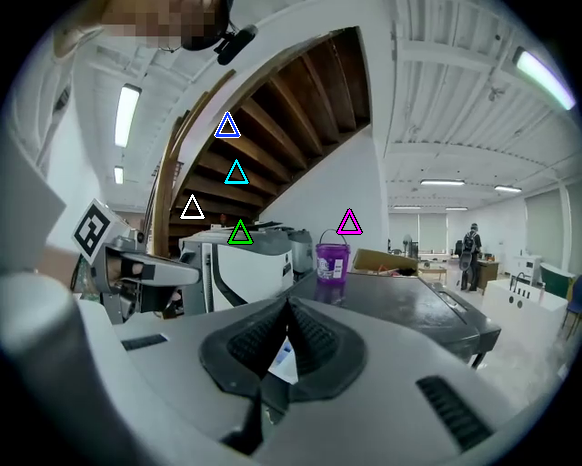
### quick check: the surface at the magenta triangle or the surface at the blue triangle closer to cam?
the surface at the blue triangle

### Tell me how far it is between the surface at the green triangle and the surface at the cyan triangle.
91cm

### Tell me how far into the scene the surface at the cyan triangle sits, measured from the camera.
131cm

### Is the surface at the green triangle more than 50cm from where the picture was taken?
yes

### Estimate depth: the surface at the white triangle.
131cm

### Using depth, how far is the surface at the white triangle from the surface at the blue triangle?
93cm

